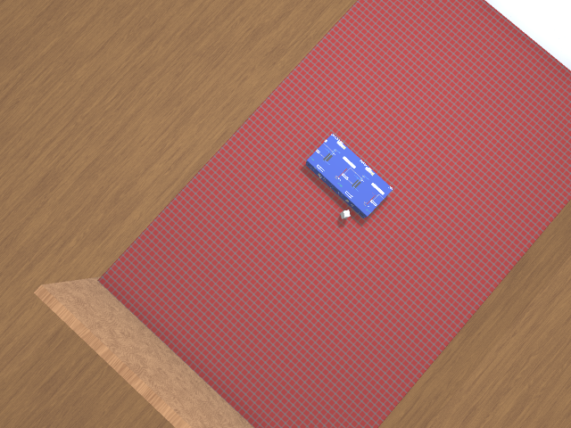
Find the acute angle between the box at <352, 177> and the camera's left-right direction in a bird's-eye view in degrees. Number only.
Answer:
43
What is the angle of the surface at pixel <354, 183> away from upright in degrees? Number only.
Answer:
90
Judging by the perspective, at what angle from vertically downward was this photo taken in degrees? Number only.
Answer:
5
